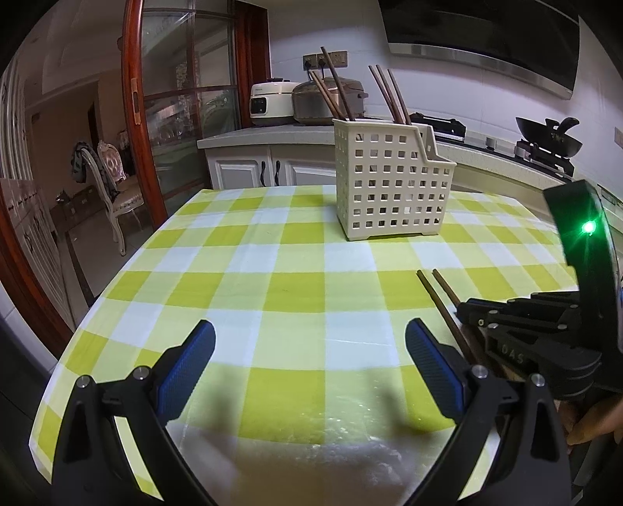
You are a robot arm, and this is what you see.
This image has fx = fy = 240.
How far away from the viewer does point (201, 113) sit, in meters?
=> about 1.015 meters
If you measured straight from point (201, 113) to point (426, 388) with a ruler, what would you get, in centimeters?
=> about 138.7 centimeters
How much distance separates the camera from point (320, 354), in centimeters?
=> about 17.6 centimeters
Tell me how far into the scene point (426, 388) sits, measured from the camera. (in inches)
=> about 5.5 inches
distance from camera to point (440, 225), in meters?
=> about 0.302 meters
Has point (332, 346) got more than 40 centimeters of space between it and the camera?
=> no
